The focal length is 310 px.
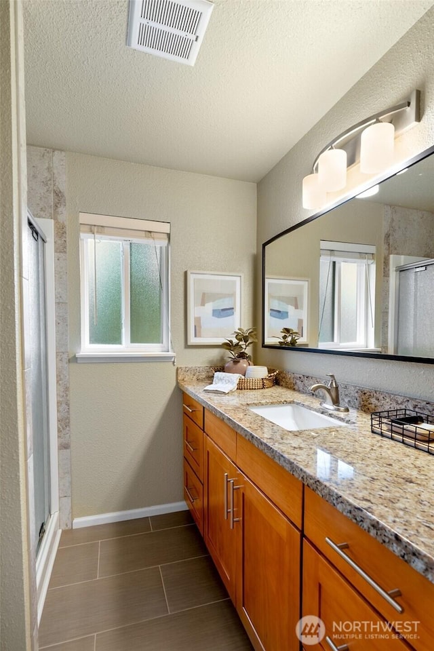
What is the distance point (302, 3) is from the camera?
1059 mm

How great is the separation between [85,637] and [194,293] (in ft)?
5.96

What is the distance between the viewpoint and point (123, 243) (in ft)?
7.04

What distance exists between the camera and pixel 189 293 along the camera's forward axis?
2184 millimetres

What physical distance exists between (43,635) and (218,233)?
233 centimetres

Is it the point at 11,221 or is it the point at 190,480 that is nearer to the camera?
the point at 11,221

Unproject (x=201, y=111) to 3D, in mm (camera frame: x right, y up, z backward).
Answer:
(-78, 1099, -1579)

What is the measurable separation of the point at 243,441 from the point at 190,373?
1051mm

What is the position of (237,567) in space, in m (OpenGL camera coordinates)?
(0.08, -0.99, -1.26)

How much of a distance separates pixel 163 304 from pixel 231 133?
1.16 m

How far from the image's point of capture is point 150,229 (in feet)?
7.00

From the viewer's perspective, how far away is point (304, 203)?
167cm

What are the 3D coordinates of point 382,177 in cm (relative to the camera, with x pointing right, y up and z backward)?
(67, 60, -125)

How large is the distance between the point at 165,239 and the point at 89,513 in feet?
6.28

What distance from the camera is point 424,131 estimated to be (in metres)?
1.09

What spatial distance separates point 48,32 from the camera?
1.16 meters

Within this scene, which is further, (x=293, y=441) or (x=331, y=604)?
(x=293, y=441)

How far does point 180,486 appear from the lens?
7.27 ft

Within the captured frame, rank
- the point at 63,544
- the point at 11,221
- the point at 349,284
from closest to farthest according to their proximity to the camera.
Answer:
the point at 11,221 → the point at 349,284 → the point at 63,544

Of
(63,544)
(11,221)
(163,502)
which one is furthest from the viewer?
(163,502)

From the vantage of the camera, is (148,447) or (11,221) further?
(148,447)

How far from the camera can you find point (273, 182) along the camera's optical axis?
2125mm

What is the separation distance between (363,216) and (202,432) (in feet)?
4.39
